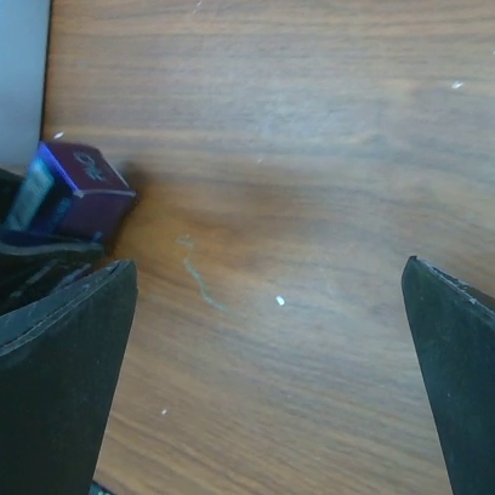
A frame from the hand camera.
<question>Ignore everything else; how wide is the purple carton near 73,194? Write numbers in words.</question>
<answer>Six centimetres</answer>
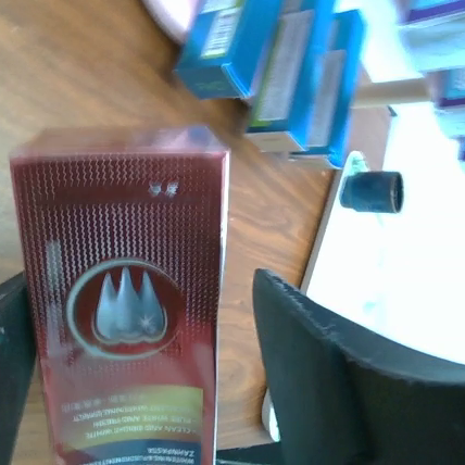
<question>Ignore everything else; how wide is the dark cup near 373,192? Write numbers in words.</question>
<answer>Six centimetres</answer>
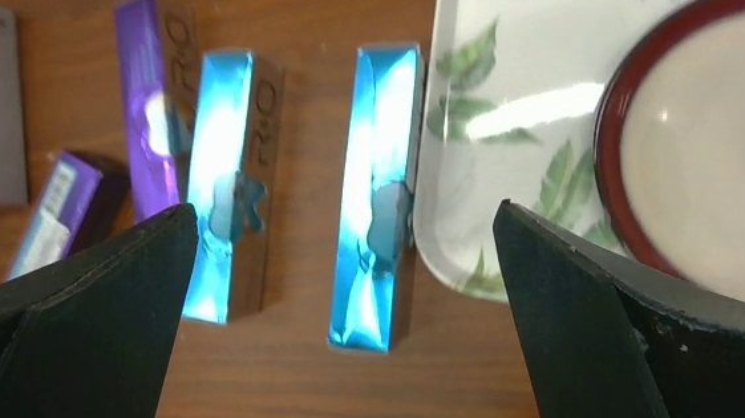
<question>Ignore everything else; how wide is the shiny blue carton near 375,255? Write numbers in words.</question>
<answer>Four centimetres</answer>
